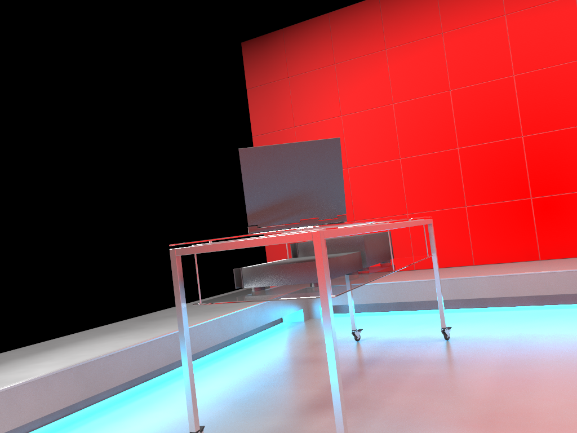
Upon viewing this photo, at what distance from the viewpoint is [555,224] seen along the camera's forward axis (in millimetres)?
3913

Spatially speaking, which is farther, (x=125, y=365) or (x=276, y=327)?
(x=276, y=327)

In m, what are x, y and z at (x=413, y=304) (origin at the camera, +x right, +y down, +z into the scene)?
(0.96, 0.67, 3.84)

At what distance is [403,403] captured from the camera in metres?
1.86

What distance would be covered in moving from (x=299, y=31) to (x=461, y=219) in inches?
93.9

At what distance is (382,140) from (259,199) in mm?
3085

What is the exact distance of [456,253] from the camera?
14.0ft

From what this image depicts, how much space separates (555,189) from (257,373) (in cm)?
281

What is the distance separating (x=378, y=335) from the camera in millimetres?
3091

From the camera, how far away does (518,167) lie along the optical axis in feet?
13.2

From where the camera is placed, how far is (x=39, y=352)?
2.49 metres

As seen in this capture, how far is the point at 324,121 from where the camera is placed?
4.80 meters

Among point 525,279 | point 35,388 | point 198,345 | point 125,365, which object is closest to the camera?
point 35,388

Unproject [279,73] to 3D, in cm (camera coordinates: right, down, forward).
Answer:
(-9, -144, 502)

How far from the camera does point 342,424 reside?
1385mm

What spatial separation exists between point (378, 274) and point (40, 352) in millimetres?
1714

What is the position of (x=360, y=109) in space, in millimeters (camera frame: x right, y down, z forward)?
(666, -995, 4633)

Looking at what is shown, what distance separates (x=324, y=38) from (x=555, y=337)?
3.38m

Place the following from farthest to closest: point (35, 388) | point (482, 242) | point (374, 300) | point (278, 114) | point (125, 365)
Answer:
point (278, 114)
point (482, 242)
point (374, 300)
point (125, 365)
point (35, 388)

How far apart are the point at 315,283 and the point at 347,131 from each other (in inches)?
123

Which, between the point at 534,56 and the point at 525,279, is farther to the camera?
the point at 534,56

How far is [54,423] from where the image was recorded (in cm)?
214

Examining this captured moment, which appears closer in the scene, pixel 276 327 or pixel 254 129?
pixel 276 327
